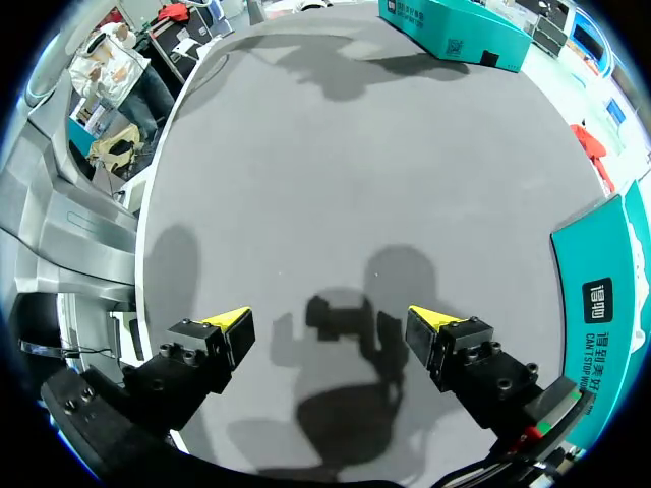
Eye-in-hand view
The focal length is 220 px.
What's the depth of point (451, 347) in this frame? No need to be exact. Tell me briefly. 6 cm, roughly.
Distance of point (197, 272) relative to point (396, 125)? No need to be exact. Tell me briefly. Close to 33 cm.
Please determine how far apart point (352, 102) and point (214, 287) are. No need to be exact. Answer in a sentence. It's about 32 cm.
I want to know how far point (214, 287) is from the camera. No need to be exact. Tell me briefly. Roughly 23 cm.
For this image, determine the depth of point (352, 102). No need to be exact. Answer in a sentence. The camera is 28 cm from point (352, 102).
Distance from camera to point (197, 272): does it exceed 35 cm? no
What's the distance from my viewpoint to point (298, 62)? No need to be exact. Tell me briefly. 34 cm from the camera.
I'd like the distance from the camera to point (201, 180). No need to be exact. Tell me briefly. Roughly 28 cm.
